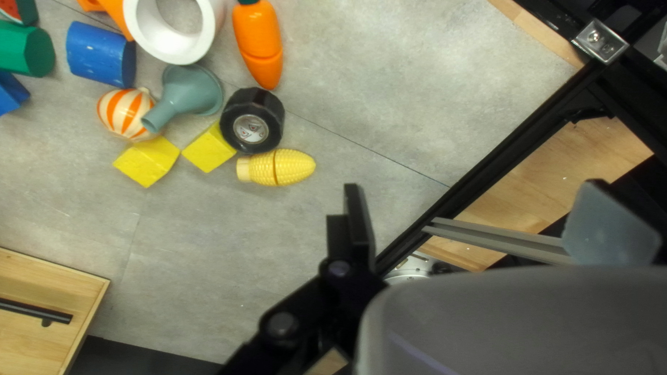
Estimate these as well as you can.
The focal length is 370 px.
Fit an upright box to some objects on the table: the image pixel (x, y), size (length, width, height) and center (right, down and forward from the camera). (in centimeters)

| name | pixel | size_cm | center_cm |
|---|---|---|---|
| orange striped ball | [121, 111] | [4.0, 3.6, 5.1] | [-17.7, -7.3, 33.2] |
| black tape roll | [251, 121] | [5.7, 5.4, 3.4] | [-7.3, -6.5, 34.6] |

